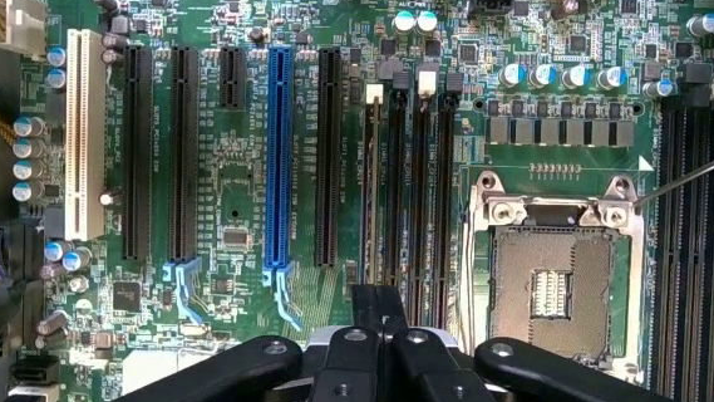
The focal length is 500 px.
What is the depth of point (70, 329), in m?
0.216
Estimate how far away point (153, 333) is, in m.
0.216
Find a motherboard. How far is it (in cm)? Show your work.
Pixel: (280, 130)
Edges: (22, 173), (661, 138)
Apparent size = sqrt((661 - 22)**2 + (173 - 138)**2) = 640 px
Physical size ~ 26.9 cm
Distance = focal length * physical size / apparent size = 500 * 26.9 / 640 = 21.0 cm
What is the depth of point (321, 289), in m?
0.213
